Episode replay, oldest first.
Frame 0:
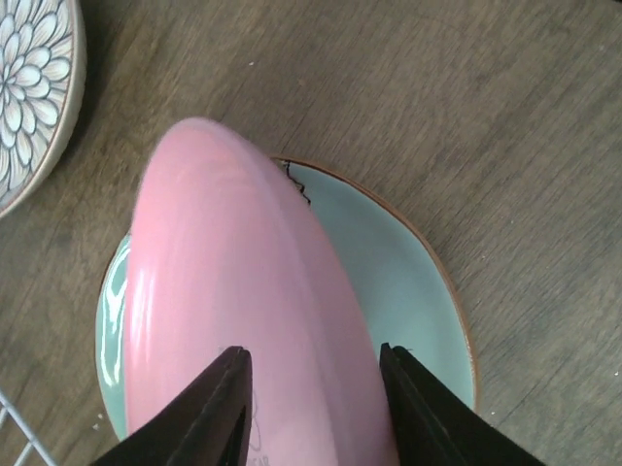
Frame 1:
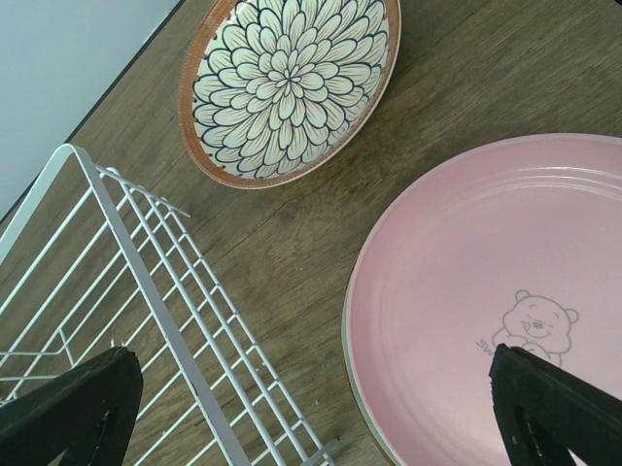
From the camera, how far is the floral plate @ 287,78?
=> 323 mm
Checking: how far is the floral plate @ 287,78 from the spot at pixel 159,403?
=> 315 mm
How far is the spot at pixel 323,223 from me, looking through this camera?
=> 295 mm
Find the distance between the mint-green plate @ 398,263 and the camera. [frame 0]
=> 162 mm
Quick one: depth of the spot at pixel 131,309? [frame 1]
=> 388 mm
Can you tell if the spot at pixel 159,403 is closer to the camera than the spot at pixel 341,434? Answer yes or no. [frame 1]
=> no
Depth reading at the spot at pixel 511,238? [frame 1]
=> 209 mm
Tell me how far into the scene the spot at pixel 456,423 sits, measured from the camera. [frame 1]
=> 215 mm
